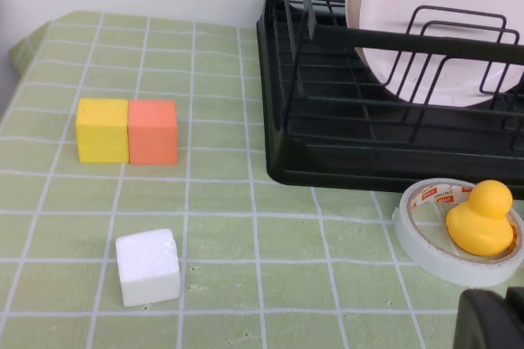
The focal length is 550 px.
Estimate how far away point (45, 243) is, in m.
0.357
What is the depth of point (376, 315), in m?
0.349
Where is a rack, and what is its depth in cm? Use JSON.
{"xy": [339, 132], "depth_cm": 45.4}
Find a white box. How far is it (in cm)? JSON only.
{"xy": [148, 260], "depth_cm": 32.1}
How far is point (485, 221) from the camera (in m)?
0.395
